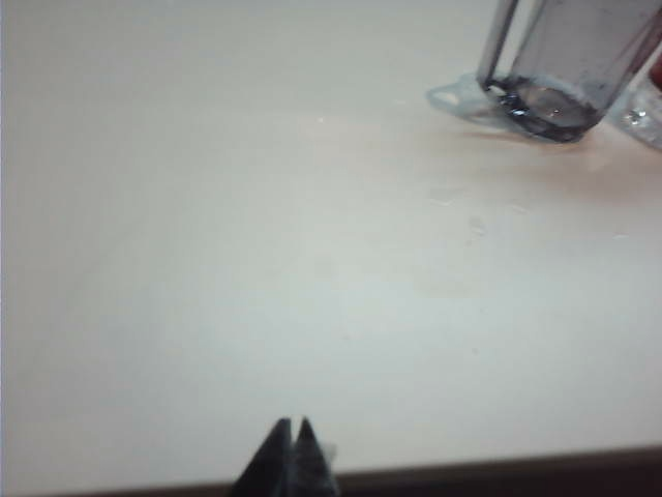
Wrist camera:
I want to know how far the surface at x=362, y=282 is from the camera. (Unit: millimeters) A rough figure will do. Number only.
235
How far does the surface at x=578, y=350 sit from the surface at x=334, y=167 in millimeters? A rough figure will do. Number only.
164
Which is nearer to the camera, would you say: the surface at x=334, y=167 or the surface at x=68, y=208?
surface at x=68, y=208
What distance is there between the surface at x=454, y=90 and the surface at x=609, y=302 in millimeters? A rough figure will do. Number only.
193
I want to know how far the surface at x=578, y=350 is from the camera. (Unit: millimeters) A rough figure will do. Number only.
227
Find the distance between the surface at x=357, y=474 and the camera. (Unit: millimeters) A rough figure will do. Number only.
178
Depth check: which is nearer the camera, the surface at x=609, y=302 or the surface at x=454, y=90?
surface at x=609, y=302
